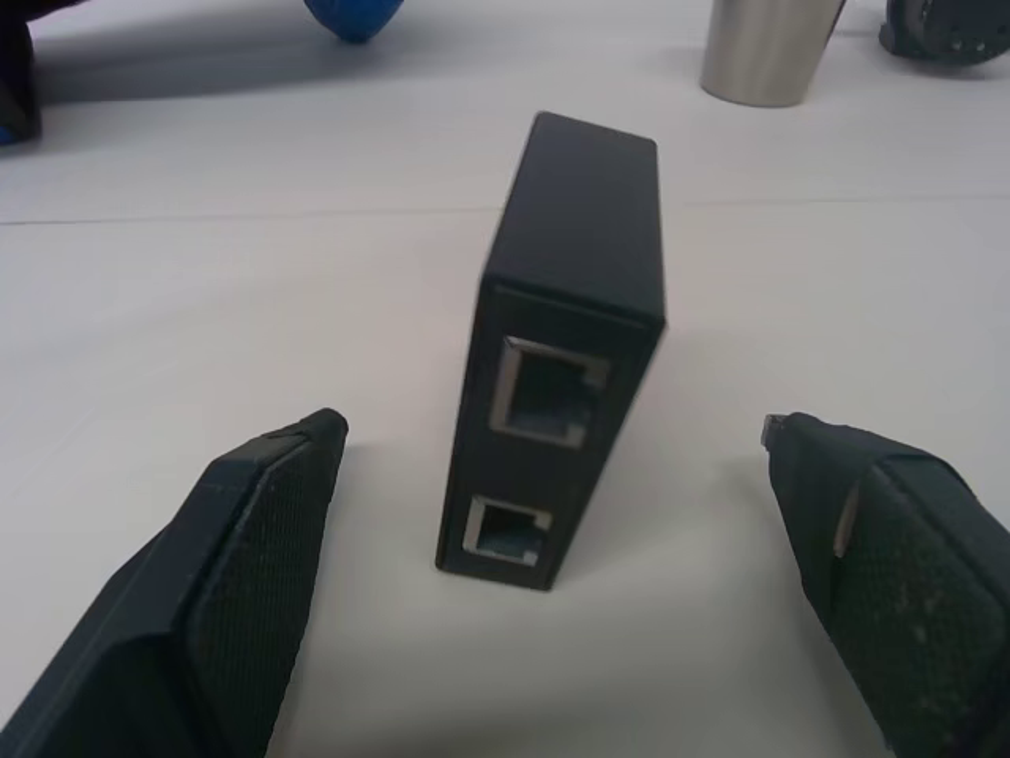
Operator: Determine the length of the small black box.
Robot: About 2.8 inches
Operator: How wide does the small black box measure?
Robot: About 0.8 inches
